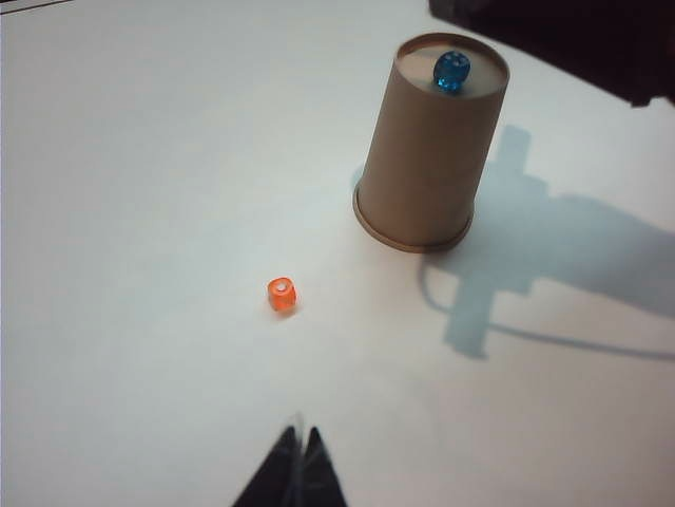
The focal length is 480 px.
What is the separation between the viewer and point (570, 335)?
0.806 feet

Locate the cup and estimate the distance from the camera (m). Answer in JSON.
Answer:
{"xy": [427, 149], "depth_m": 0.222}

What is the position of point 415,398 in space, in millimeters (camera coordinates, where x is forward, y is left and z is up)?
(219, -31, -66)

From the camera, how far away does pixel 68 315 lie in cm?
23.0

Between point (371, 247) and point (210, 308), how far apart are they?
0.304 feet

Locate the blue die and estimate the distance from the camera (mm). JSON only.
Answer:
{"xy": [451, 70], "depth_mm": 204}

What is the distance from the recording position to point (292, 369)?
223 mm

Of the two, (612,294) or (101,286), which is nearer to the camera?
(101,286)

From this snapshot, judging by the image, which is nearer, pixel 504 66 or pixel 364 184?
pixel 504 66

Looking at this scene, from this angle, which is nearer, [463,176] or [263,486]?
[263,486]

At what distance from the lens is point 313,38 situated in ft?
1.286

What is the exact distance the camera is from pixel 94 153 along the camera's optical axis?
0.294 metres

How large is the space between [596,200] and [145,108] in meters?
0.302

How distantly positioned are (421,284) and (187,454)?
138 millimetres

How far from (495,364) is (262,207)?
153 mm

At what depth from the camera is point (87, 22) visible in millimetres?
378

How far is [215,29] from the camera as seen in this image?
15.29 inches

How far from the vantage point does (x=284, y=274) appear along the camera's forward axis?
0.253m

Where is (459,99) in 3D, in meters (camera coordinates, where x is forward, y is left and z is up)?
(0.203, -0.048, 0.065)
